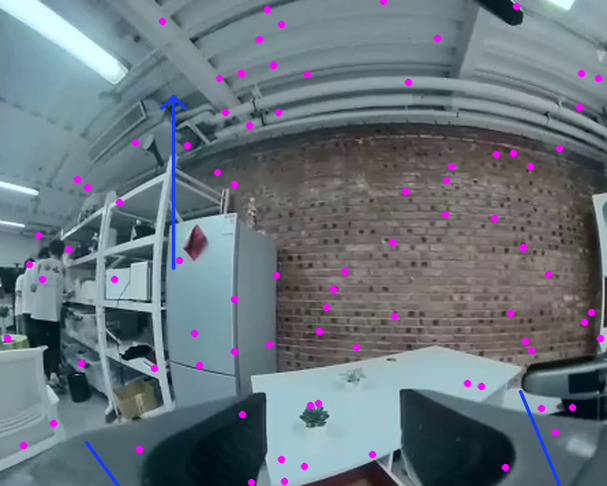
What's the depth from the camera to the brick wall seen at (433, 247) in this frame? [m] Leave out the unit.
1.23
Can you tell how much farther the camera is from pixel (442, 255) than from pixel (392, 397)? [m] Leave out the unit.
0.66
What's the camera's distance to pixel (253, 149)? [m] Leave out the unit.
1.89
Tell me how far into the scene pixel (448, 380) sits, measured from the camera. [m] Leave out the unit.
0.60
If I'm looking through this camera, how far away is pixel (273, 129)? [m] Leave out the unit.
1.67
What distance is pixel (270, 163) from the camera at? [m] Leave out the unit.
1.78
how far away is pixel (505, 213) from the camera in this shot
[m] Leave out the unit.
1.10
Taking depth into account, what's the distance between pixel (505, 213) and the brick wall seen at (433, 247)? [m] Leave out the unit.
0.65
